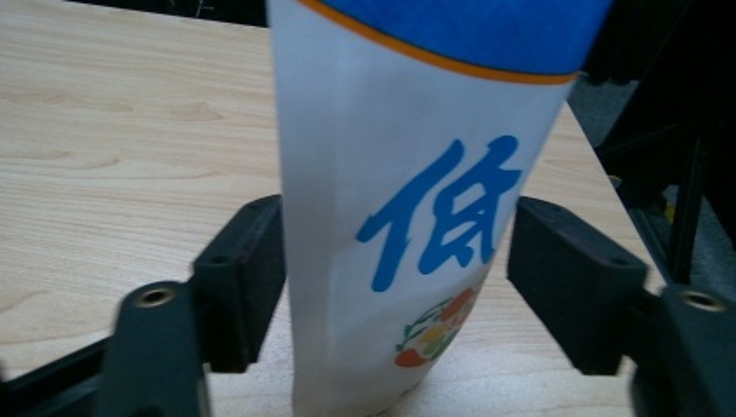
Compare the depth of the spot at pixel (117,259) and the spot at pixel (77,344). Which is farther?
spot at pixel (117,259)

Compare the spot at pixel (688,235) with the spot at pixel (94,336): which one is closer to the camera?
spot at pixel (94,336)

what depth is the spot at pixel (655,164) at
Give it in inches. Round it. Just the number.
41

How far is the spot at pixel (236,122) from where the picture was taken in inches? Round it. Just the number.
11

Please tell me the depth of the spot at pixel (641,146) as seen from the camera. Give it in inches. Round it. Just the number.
41

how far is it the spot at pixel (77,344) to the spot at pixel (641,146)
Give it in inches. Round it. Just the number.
50

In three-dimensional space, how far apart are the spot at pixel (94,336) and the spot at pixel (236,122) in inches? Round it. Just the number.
7

